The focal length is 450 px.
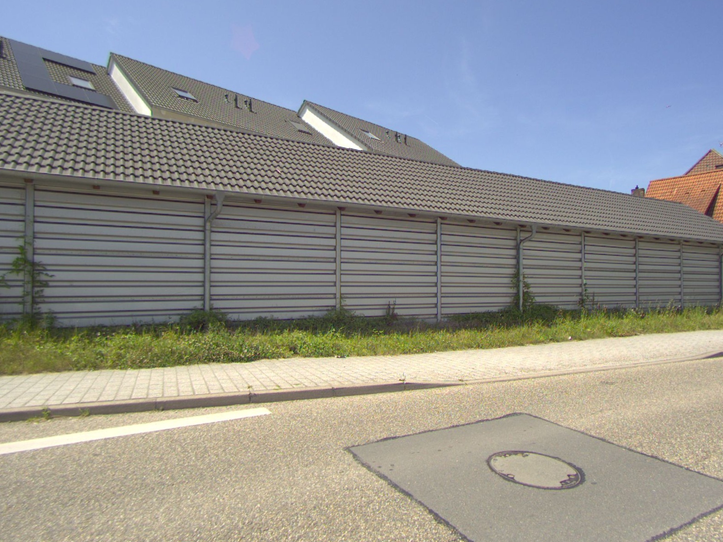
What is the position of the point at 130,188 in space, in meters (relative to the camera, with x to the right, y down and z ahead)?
(-4.07, -1.39, 7.84)

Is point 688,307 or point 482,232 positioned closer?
point 482,232

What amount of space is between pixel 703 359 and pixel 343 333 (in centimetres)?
685

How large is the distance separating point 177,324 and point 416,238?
5744 millimetres

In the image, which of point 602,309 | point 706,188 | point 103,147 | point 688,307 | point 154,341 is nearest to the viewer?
point 154,341

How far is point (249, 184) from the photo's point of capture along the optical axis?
28.2ft

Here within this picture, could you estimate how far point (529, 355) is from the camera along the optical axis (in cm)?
838

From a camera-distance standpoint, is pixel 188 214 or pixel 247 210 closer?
pixel 188 214

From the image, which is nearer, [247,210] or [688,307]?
[247,210]

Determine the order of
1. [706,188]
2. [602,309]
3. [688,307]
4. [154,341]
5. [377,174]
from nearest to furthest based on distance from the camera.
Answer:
1. [154,341]
2. [377,174]
3. [602,309]
4. [688,307]
5. [706,188]

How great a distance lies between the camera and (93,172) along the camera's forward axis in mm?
7276

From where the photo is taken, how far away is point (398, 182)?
11533 mm

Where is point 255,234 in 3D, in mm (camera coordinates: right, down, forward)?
(-2093, -690, 8859)

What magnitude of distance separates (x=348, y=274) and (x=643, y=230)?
10.6m

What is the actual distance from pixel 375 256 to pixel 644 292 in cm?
1082

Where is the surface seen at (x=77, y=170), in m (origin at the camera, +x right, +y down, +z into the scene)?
(-4.55, -1.55, 7.14)

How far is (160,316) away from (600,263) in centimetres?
1284

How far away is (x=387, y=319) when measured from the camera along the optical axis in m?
10.3

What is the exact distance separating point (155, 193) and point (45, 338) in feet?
9.86

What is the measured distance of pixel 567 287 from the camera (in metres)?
13.6

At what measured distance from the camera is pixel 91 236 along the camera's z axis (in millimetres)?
7495

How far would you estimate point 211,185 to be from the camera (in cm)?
805

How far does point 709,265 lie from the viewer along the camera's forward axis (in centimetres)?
1773
